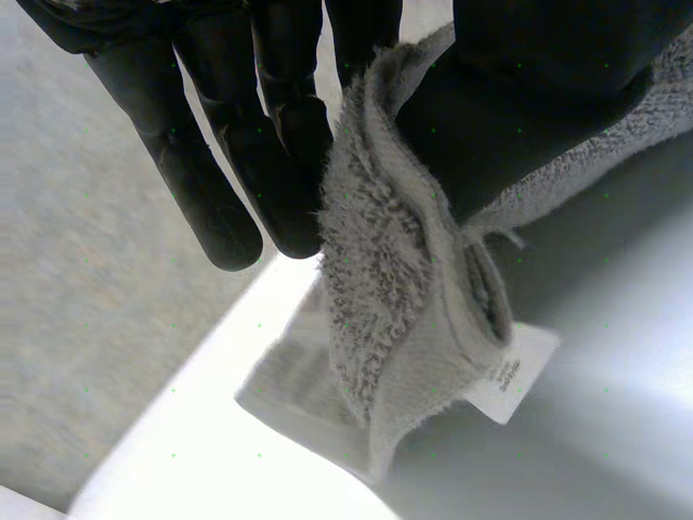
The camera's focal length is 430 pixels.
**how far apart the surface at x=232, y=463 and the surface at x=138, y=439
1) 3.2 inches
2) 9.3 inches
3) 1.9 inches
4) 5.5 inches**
2

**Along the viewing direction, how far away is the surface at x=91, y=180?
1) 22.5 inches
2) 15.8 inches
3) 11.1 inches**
1

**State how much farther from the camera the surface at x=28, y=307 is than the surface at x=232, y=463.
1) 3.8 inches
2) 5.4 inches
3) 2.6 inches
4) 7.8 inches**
2

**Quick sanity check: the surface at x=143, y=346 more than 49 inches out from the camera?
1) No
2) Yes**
1

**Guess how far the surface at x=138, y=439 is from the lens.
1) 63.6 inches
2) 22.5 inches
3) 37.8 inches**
2

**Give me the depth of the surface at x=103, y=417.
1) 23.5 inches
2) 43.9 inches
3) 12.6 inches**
1

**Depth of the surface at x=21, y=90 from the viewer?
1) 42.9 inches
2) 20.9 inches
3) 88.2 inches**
2

